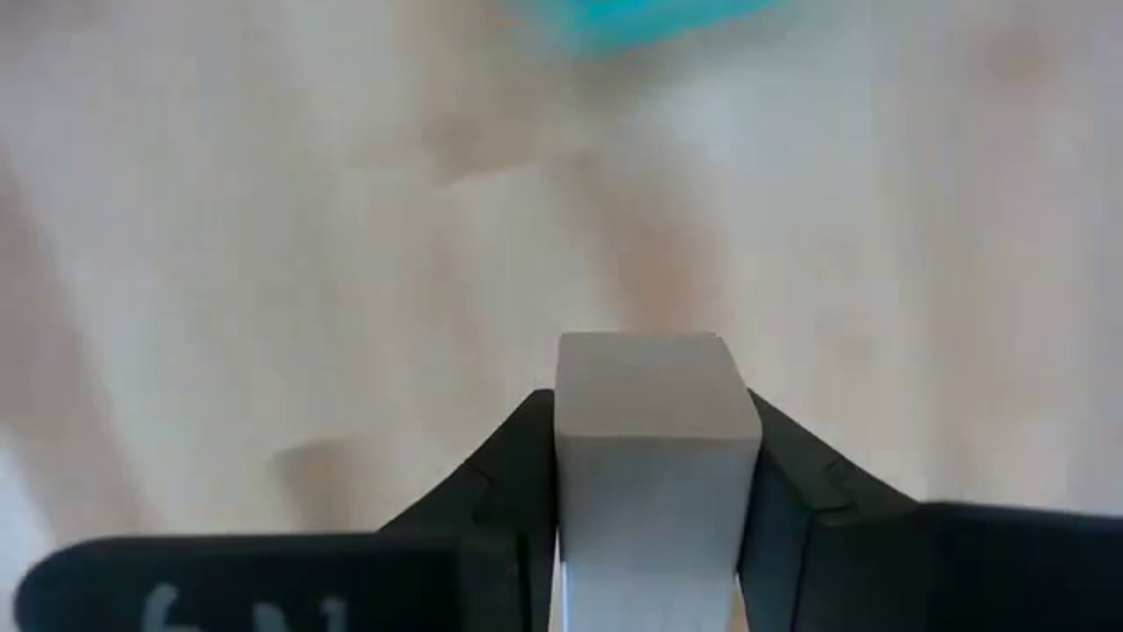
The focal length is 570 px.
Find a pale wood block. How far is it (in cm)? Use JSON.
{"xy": [641, 413], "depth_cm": 8.0}
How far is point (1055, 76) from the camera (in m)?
0.194
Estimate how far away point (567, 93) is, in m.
0.187
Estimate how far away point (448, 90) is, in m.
0.185
